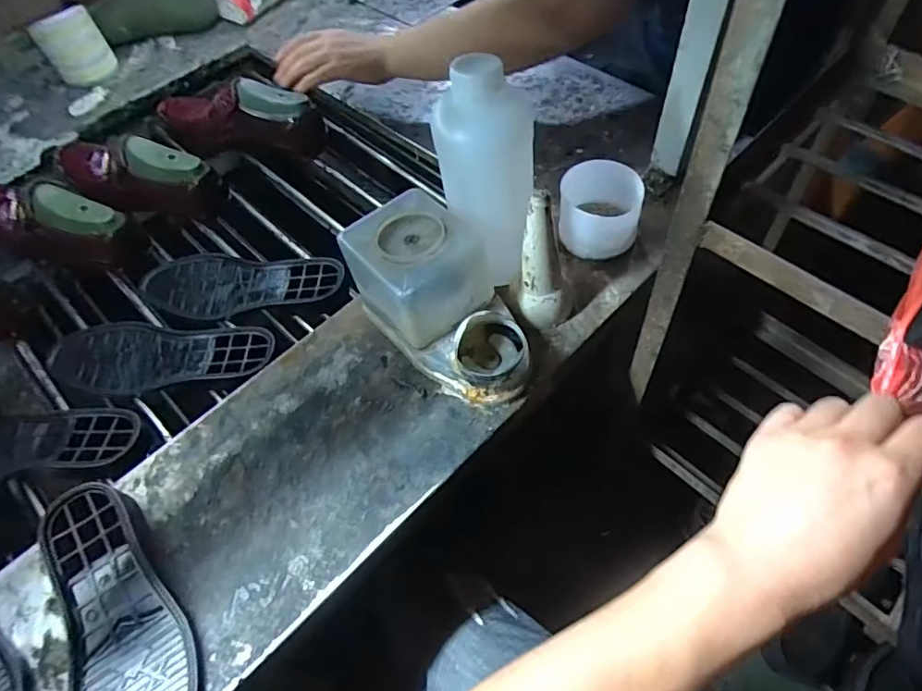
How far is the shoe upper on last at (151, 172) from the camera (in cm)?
77.1
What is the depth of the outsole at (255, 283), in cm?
67.5
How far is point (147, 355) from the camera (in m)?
0.595
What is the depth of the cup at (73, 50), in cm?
82.5
